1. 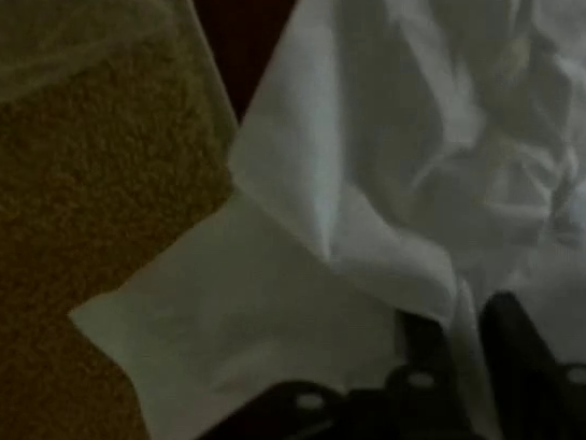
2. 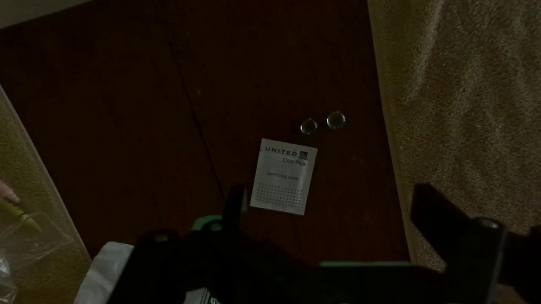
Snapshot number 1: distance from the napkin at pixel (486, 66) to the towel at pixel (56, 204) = 10.8 cm
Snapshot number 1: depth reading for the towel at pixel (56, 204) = 19.7 cm
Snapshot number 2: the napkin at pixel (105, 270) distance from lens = 34.4 cm
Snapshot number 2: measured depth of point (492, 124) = 35.3 cm
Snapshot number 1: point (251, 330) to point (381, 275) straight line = 3.4 cm
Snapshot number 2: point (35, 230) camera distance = 34.3 cm
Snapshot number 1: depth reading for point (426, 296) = 15.2 cm
